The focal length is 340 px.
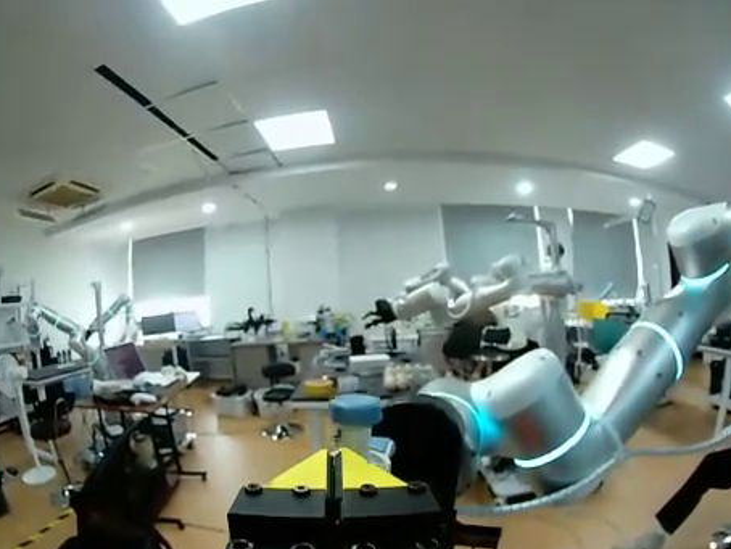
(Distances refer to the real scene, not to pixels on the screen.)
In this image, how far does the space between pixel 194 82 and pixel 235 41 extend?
476 mm

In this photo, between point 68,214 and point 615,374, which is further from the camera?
point 68,214

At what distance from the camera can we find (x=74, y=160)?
210.5 centimetres

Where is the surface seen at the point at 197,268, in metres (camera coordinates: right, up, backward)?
(-2.624, 0.165, -4.929)

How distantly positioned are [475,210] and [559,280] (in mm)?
3674

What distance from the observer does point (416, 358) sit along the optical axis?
7.125 feet

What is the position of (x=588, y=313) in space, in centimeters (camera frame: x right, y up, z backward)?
(295.1, -38.4, -379.9)

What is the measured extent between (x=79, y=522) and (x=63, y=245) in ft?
17.271

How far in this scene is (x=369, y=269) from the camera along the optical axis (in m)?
4.944

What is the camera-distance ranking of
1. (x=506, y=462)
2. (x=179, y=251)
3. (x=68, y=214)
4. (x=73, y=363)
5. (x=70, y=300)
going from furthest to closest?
(x=179, y=251) → (x=70, y=300) → (x=68, y=214) → (x=73, y=363) → (x=506, y=462)

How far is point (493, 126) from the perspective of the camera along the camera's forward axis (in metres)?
2.785

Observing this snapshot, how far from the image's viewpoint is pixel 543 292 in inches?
64.98

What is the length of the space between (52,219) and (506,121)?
5151 millimetres

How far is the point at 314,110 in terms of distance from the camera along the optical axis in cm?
246.6

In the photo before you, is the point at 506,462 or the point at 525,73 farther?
the point at 525,73

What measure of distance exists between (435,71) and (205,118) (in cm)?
171.0

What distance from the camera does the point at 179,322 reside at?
15.797 feet

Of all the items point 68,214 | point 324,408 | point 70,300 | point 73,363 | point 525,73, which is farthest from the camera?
point 70,300

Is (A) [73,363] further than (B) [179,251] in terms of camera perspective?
No

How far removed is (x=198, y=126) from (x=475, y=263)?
412.4cm

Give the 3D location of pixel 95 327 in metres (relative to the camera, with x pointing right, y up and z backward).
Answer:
(-2.272, -0.366, -2.213)

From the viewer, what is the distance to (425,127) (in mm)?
2904

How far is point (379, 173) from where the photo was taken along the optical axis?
12.242ft
